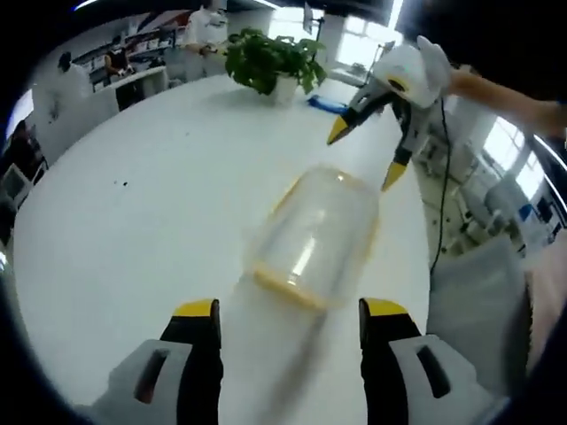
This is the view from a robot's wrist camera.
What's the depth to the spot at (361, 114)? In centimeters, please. The z-distance from the camera to the spot at (361, 114) is 22.7 cm.
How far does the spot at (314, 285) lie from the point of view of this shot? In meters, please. The depth of the spot at (314, 285) is 0.223 m.
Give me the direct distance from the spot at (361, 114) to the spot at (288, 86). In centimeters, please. The 3D distance between the spot at (361, 114) and the spot at (288, 86) comes to 43.6 cm.
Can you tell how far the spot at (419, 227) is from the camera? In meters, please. The spot at (419, 227) is at a depth of 0.330 m.
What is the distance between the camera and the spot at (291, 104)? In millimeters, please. From where the picture was taken, the spot at (291, 104) is about 623 mm away.
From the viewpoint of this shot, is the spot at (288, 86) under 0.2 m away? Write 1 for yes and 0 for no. 0
